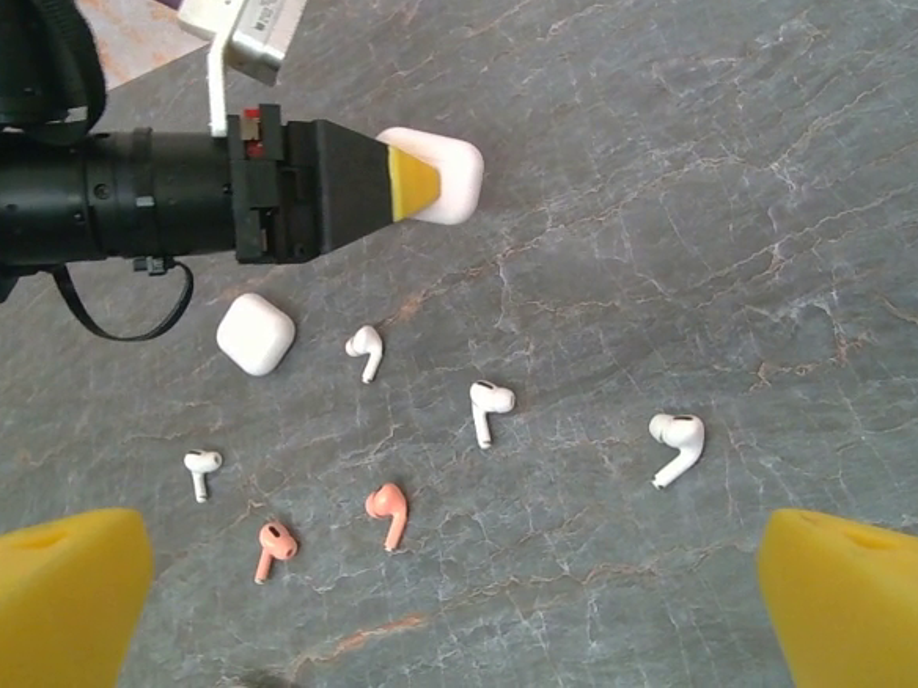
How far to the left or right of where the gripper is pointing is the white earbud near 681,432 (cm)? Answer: 9.5 centimetres to the right, approximately.
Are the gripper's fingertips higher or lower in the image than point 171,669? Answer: In the image, the gripper's fingertips appear higher than point 171,669.
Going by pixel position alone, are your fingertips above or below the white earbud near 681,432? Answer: The fingertips appear below the white earbud near 681,432 in the shot.
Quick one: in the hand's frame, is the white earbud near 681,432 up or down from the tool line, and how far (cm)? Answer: Move the gripper 8.6 centimetres down.
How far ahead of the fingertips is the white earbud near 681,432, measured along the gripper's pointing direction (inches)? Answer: It's 5.4 inches.
